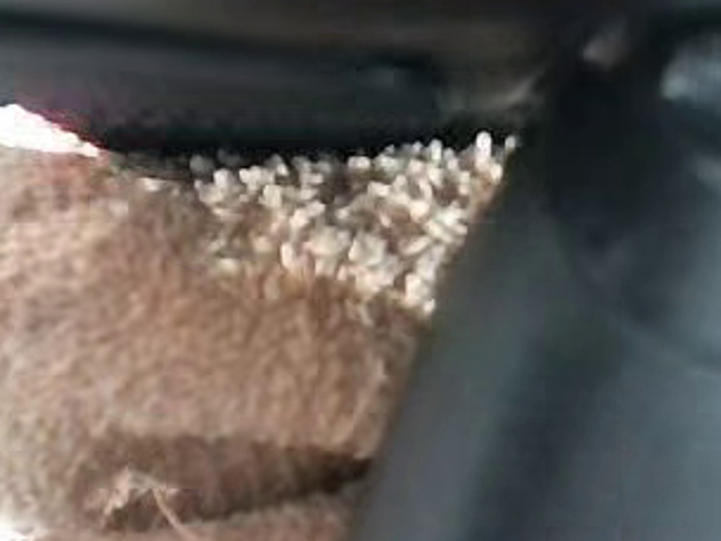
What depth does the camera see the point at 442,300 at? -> That's 6.6 centimeters.
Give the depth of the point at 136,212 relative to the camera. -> Roughly 7.4 centimeters from the viewpoint.
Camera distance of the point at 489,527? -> The depth is 5.9 centimeters.
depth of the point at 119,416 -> Close to 7.3 centimeters.
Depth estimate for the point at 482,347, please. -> Around 6.1 centimeters.
